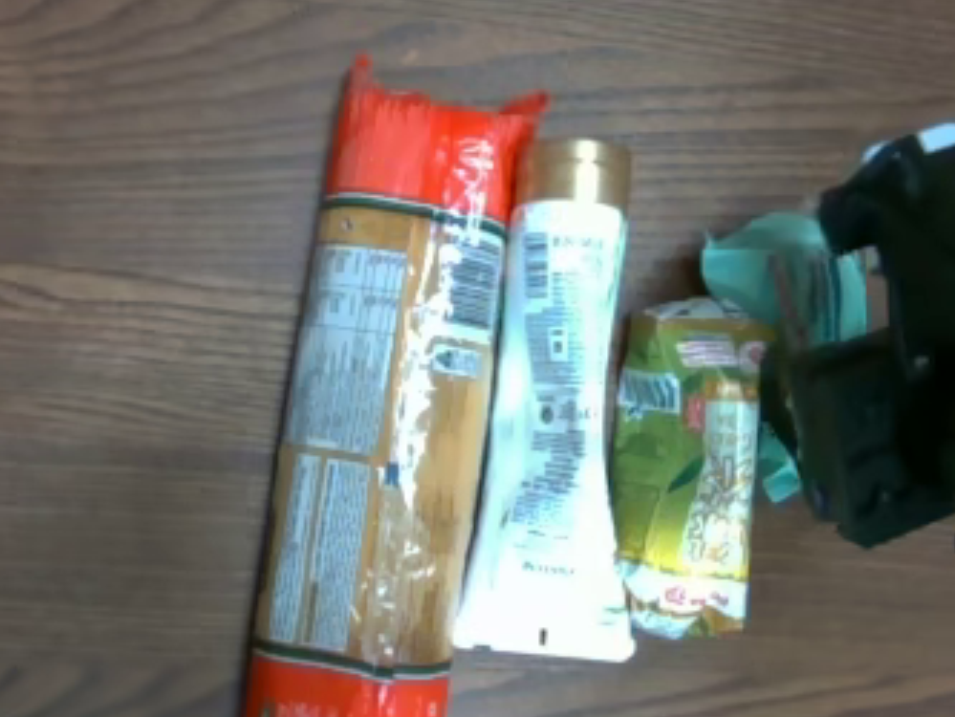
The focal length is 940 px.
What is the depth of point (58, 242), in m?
0.377
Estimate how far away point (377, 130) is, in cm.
36.8
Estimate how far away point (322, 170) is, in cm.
39.6
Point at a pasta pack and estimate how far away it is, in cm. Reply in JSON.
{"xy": [377, 445], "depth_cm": 36.3}
